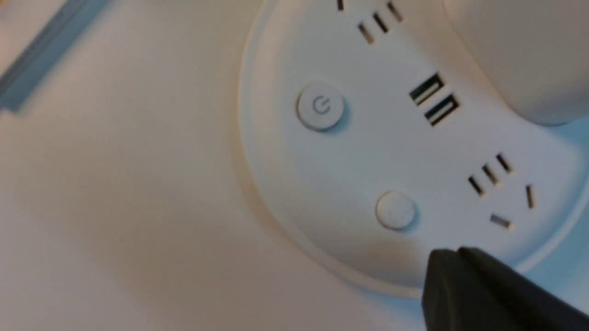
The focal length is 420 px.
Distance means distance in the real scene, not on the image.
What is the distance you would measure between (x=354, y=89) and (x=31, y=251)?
12.8 centimetres

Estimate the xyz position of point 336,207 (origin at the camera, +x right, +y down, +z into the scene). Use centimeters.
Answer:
(1.0, 1.1, 13.2)

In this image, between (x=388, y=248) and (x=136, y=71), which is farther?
(x=136, y=71)

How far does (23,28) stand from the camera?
0.153 m

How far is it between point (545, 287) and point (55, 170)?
196 mm

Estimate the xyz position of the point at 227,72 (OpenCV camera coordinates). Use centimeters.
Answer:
(-3.0, -3.9, 16.3)

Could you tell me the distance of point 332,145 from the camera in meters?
0.132

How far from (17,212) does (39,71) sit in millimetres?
53

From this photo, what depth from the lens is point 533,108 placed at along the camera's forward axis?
0.132 metres

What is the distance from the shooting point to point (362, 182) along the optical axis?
0.133 m

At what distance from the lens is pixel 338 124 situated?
133 millimetres

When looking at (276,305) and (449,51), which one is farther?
(276,305)

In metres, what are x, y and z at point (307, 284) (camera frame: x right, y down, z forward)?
(0.001, 0.043, 0.160)

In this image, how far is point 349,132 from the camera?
0.437 feet

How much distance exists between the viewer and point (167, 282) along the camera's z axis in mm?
155

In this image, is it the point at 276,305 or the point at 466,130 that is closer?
the point at 466,130

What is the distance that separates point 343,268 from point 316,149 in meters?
0.039

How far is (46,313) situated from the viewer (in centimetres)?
15.0

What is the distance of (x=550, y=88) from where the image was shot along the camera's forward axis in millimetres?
120

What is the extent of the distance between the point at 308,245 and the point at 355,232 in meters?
0.016

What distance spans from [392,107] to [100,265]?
0.118 metres
